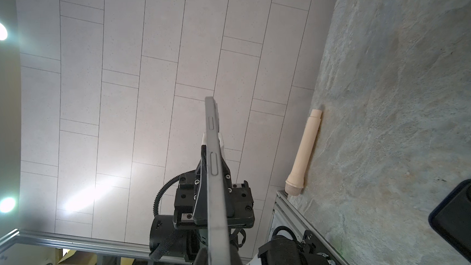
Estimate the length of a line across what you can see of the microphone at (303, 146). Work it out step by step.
Actual size ≈ 23.7 cm
Endpoints: (291, 195), (314, 109)
Apparent size = √((314 - 291)² + (195 - 109)²) = 89 px
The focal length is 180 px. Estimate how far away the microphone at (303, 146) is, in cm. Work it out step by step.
Depth = focal length · actual size / apparent size = 180 · 23.7 / 89 = 47.9 cm
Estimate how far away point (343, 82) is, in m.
0.44
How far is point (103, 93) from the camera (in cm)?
59.5
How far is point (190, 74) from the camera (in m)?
0.60
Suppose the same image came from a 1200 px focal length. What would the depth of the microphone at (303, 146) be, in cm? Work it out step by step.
Depth = focal length · actual size / apparent size = 1200 · 23.7 / 89 = 319.6 cm
